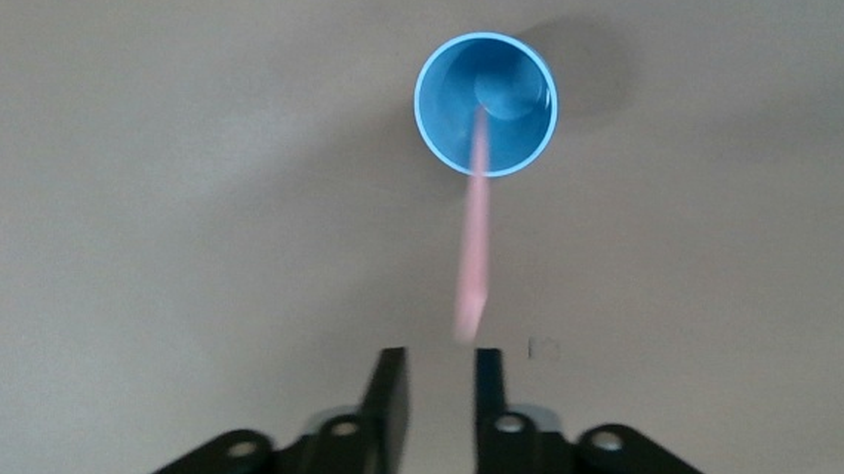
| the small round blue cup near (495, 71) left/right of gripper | right |
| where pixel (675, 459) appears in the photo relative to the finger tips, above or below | below |
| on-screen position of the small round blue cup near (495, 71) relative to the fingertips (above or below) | above |
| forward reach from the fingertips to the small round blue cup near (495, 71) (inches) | 10 |
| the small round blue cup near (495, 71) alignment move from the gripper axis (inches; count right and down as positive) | 1, -4 |
